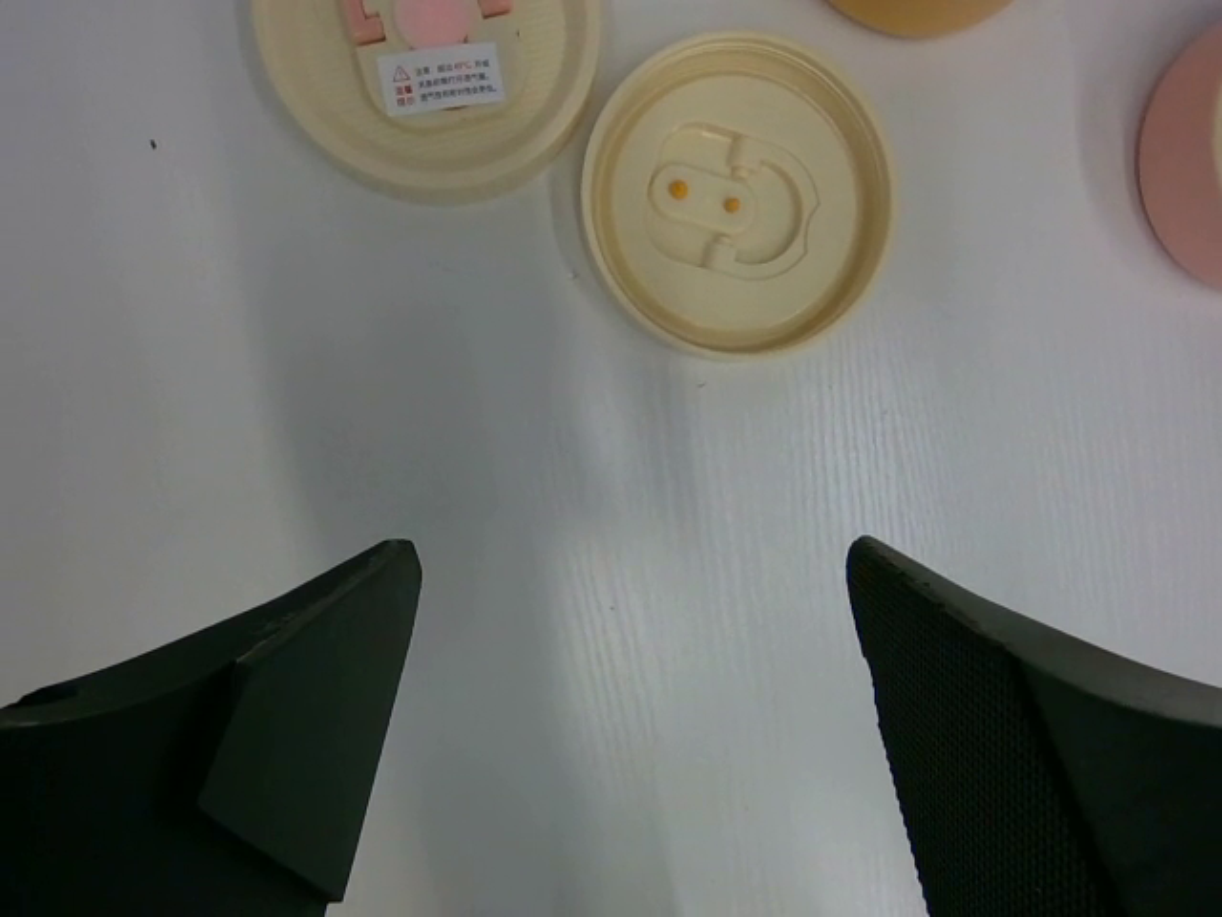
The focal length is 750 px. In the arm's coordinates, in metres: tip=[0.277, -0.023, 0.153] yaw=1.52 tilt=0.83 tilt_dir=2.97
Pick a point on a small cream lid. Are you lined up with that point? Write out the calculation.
Small cream lid: pixel (736, 182)
Going straight down, the gripper lands at: (583, 494)
Gap right in the image ≈ 0.057 m
Gap up in the image ≈ 0.116 m
Image right, in the arm's axes = (cos(yaw), sin(yaw)) = (cos(1.52), sin(1.52)) = (0.051, 0.999)
Image up, in the arm's axes = (-sin(yaw), cos(yaw)) = (-0.999, 0.051)
Move = gap right × image right + gap up × image up = 0.057 × (0.051, 0.999) + 0.116 × (-0.999, 0.051) = (-0.113, 0.063) m
Target = tip + move = (0.277, -0.023) + (-0.113, 0.063) = (0.164, 0.040) m
Length of the move = √((-0.113)² + 0.063²) = 0.129 m
Lined up (within 0.02 m)? 0.129 ≥ 0.02, so no
